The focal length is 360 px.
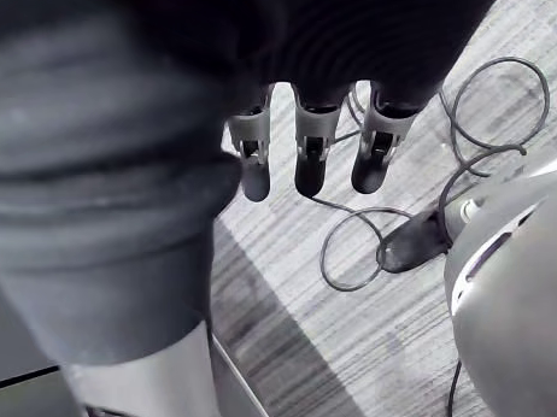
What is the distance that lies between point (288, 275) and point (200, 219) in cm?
56.1

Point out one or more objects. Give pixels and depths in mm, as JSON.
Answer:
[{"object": "striped floor", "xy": [417, 342], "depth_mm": 523}]

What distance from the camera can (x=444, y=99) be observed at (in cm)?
53.0

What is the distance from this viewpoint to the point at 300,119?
7.13 inches

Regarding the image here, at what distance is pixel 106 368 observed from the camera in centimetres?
5.4

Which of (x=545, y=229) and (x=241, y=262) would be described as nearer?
(x=545, y=229)

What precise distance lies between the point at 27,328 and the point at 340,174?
450 mm

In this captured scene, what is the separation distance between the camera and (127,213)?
1.94 inches

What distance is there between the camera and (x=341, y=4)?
0.234 feet

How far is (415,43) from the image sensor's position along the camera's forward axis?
0.085 m

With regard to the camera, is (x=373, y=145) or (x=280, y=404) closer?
(x=373, y=145)

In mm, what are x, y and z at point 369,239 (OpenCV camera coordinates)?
(142, 47, 561)

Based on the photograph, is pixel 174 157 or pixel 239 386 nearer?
pixel 174 157

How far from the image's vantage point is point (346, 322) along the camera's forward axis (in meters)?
0.564

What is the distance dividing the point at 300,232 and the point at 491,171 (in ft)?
0.949

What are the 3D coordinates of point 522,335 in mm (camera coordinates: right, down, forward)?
(66, 34, 93)

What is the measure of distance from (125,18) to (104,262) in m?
0.029

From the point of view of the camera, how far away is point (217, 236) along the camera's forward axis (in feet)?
2.165
